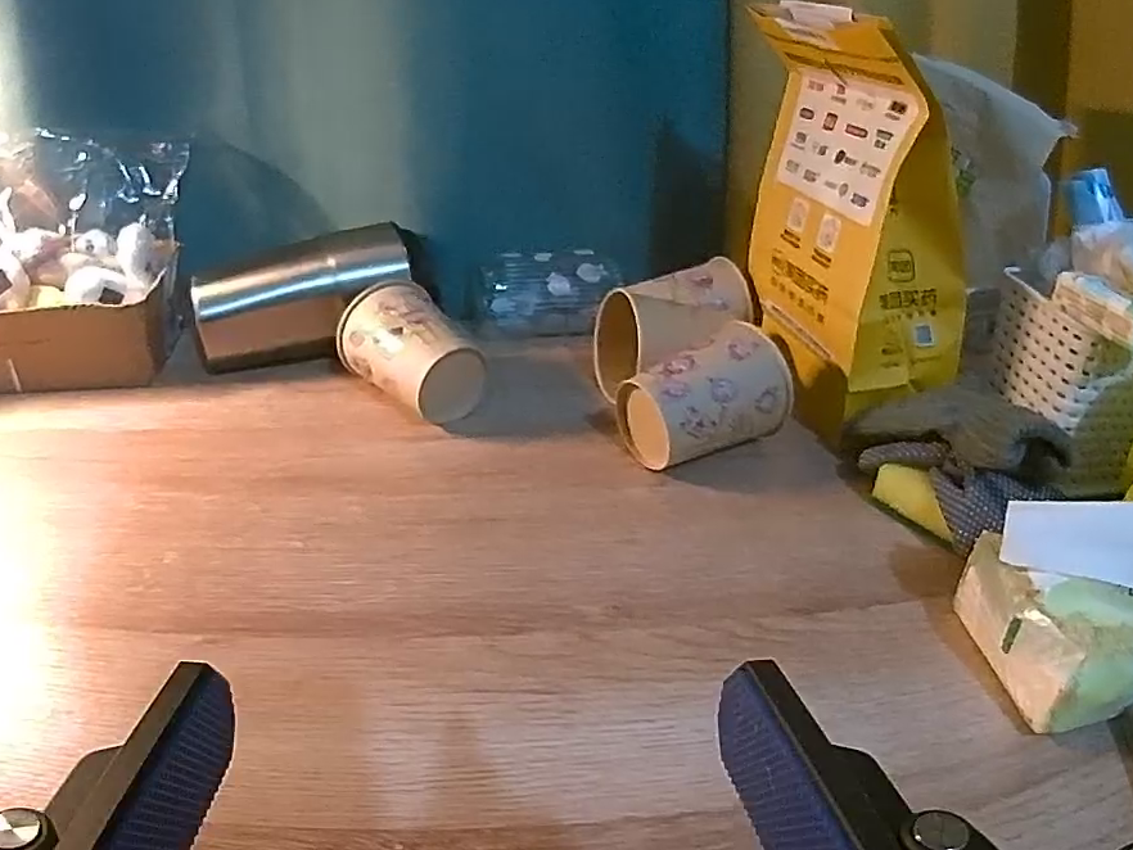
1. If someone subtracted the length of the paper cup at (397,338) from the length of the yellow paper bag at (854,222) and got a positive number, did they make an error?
no
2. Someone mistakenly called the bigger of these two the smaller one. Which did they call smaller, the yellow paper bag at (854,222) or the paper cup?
the yellow paper bag
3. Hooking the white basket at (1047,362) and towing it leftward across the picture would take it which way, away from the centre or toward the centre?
toward the centre
